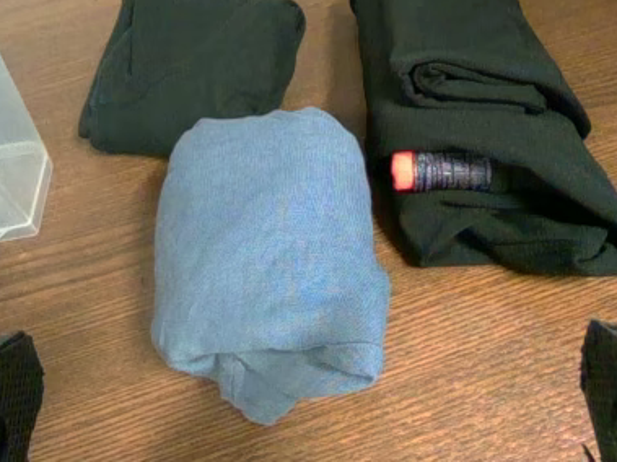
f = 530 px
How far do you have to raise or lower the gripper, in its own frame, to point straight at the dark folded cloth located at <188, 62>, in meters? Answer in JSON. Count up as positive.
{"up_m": 0.001}
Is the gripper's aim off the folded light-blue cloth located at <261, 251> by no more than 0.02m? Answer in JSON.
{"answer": false}
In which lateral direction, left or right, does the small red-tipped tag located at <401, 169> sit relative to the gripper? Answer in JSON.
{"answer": "right"}
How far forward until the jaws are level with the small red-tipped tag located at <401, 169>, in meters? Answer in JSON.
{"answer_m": 0.152}
